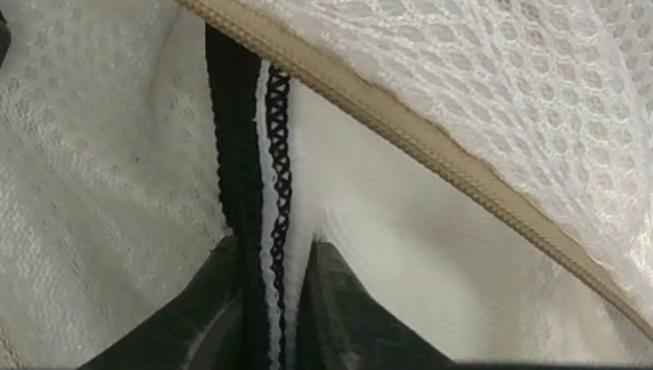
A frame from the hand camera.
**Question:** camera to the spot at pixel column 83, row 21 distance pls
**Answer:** around 12.7 cm

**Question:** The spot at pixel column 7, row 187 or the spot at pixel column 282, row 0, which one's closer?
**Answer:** the spot at pixel column 282, row 0

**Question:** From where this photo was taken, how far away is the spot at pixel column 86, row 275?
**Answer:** around 15.1 cm

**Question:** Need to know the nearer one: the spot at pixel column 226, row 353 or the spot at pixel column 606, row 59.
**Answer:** the spot at pixel column 226, row 353

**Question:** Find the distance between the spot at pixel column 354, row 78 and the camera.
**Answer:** around 9.1 cm

